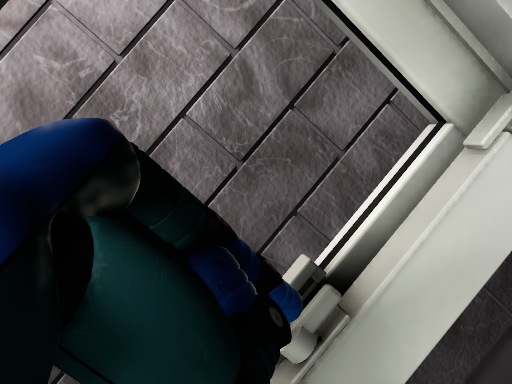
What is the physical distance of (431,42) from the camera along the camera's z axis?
10.94 inches

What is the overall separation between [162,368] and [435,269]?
0.21 m

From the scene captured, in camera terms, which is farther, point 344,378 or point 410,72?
point 410,72

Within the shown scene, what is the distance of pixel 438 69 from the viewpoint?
0.922 feet

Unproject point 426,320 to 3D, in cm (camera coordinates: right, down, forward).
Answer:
(9.6, 7.2, 25.9)

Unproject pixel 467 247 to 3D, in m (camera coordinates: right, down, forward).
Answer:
(0.119, 0.031, 0.259)

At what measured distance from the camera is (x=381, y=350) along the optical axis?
0.26 meters

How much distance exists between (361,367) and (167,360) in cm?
19.6

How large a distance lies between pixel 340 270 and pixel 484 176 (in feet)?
0.32

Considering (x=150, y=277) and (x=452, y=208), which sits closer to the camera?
(x=150, y=277)

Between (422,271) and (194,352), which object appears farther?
(422,271)

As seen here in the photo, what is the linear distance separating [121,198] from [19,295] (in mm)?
50

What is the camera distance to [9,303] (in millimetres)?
63

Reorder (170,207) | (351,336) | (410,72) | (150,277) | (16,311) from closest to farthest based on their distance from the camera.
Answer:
(16,311) → (150,277) → (170,207) → (351,336) → (410,72)

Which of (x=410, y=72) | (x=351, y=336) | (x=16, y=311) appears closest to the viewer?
(x=16, y=311)

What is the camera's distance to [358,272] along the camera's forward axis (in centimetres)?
28.6

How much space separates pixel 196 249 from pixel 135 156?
1.38 inches

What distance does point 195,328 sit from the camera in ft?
0.29

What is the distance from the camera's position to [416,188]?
0.943 feet

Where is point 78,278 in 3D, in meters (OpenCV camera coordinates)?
(-0.030, 0.015, 0.079)

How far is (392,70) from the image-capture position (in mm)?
285

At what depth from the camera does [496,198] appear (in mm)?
260

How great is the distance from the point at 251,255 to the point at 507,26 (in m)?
0.20
